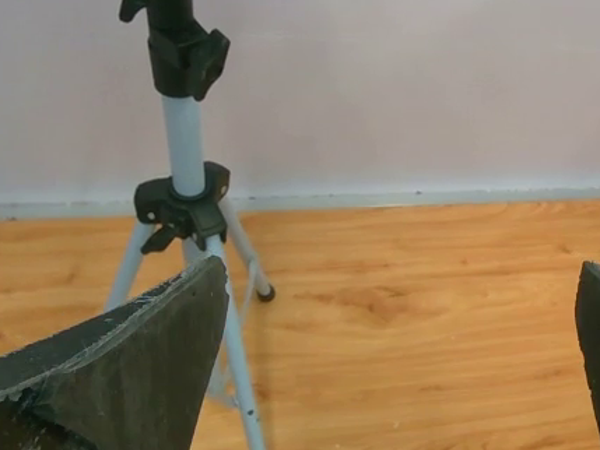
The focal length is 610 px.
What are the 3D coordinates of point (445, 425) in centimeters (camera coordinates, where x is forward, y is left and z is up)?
(62.2, -15.2, -21.0)

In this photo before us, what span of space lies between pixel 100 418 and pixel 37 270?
681mm

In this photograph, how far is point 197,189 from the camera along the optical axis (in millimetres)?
388

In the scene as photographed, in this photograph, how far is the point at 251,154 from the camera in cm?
76.5

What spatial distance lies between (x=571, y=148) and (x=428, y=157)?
0.21 metres

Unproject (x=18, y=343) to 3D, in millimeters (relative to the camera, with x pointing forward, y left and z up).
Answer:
(667, 277, -118)

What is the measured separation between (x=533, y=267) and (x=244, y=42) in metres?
0.45

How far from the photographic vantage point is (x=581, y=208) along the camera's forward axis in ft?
2.72

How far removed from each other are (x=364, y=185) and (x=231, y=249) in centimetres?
20.2

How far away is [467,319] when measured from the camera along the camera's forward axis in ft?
2.31

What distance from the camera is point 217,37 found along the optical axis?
288 mm

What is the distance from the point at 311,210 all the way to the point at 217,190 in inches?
15.98

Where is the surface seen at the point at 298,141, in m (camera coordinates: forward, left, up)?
(0.754, -0.001, 0.103)

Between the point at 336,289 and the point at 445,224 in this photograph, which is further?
the point at 445,224

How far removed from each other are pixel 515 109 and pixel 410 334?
315mm

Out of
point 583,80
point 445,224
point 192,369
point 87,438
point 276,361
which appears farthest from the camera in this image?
point 445,224

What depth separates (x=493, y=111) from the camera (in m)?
0.74

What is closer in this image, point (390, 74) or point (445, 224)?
point (390, 74)

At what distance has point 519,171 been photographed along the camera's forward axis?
2.729 feet

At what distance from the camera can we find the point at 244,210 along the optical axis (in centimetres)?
80.1

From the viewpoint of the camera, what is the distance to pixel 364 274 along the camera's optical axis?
0.74 m

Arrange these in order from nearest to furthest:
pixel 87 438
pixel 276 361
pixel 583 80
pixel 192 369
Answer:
1. pixel 87 438
2. pixel 192 369
3. pixel 276 361
4. pixel 583 80

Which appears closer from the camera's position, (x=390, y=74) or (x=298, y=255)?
(x=390, y=74)
